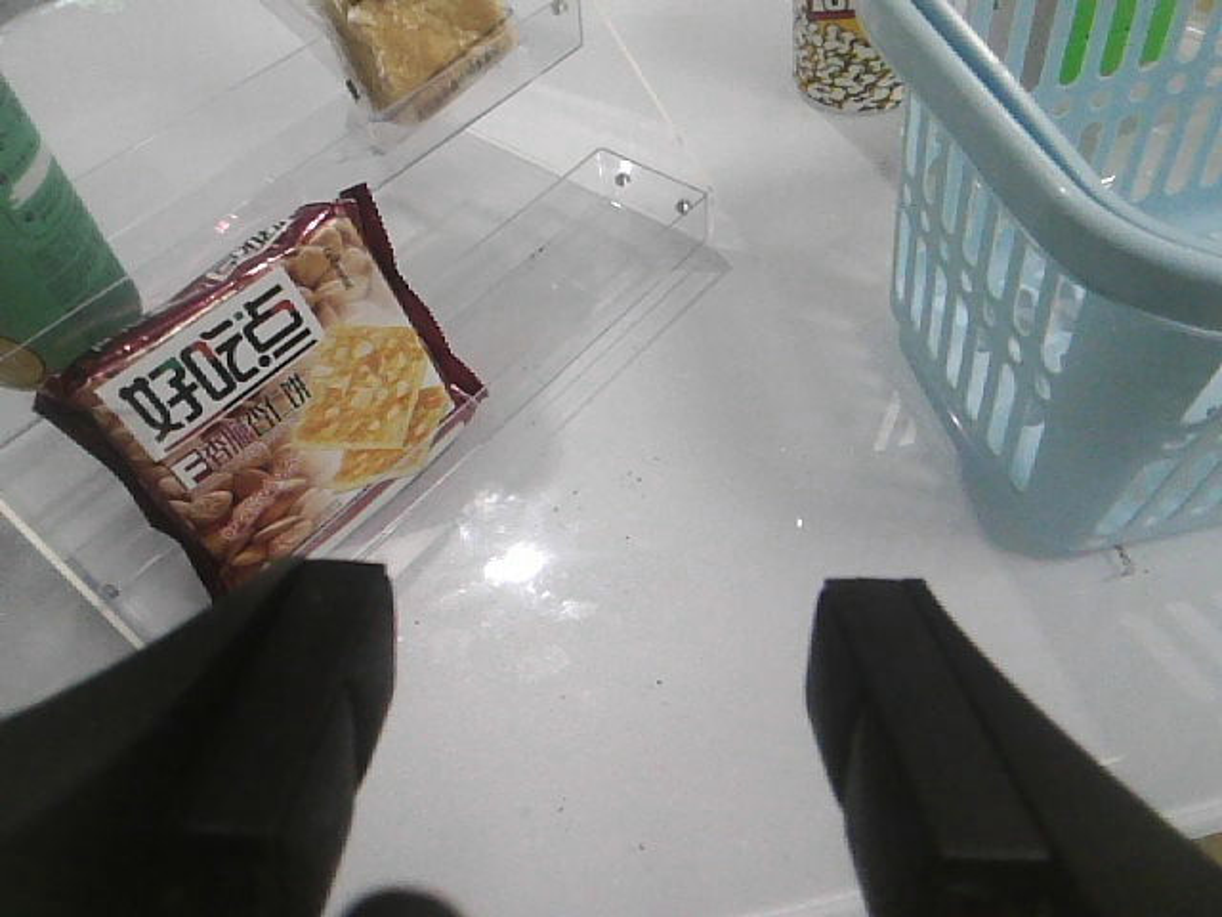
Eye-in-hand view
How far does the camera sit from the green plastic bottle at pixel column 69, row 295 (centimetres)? Roughly 34.3 centimetres.
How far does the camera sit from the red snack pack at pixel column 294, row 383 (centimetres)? Roughly 37.2 centimetres.
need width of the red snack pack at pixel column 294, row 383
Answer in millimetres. Roughly 137 millimetres.
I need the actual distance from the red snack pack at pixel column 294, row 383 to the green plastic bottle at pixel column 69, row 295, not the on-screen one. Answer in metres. Roughly 0.083 metres.
